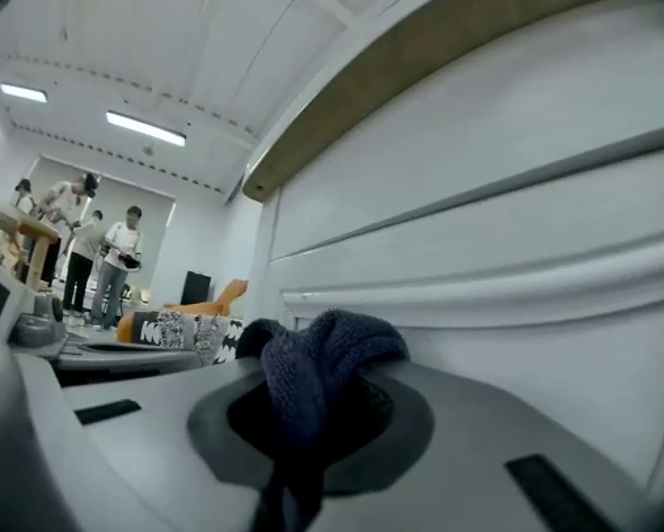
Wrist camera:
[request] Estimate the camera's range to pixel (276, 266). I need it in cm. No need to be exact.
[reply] Approximately 18 cm
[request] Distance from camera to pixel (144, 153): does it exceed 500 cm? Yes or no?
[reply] No
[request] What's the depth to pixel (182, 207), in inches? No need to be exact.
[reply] Approximately 121 in
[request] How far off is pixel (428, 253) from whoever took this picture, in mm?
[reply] Approximately 79 mm
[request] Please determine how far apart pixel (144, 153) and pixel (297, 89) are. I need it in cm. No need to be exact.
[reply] Approximately 304 cm
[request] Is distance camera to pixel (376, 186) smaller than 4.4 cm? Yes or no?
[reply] No
